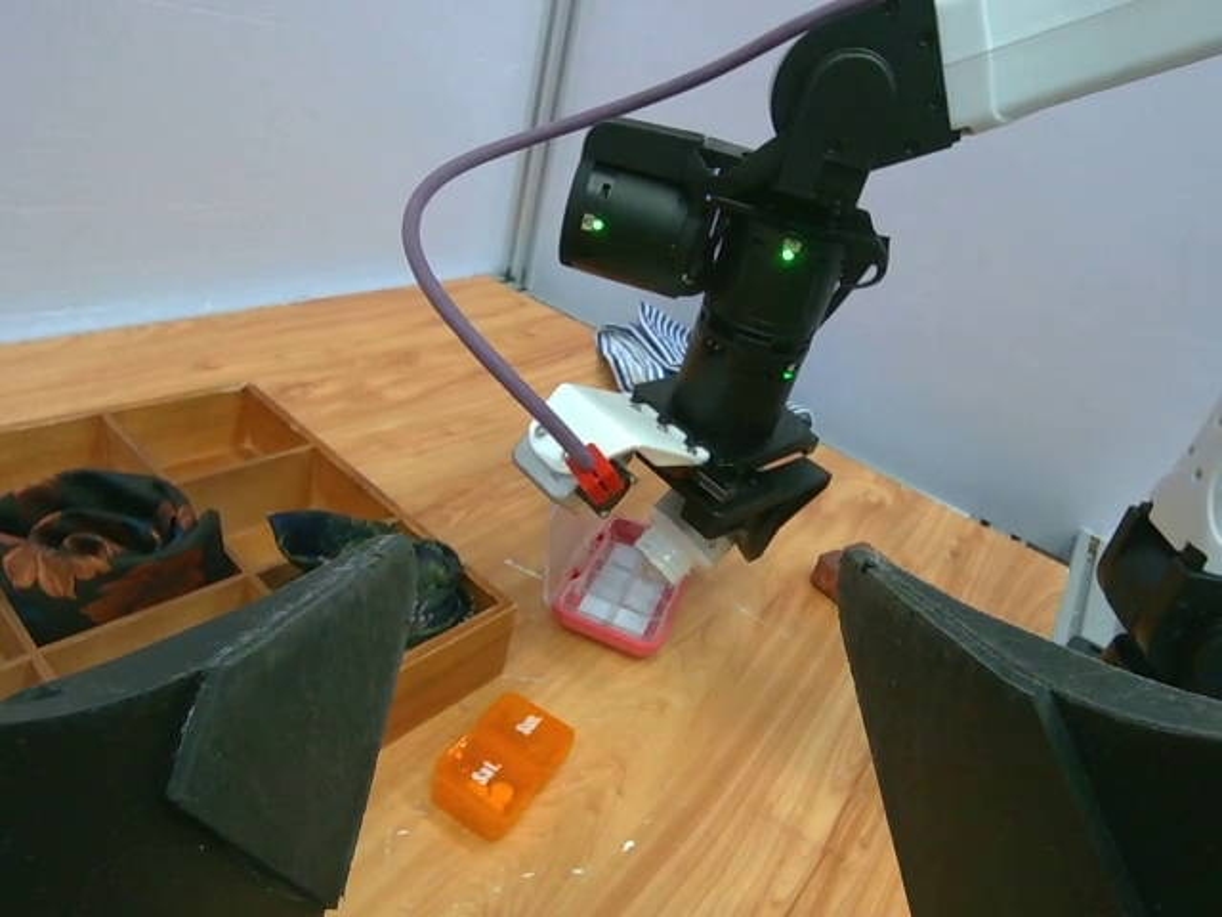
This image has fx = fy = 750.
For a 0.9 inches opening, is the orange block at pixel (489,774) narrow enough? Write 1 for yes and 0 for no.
0

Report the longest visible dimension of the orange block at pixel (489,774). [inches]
2.3 inches

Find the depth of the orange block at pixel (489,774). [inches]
12.3 inches

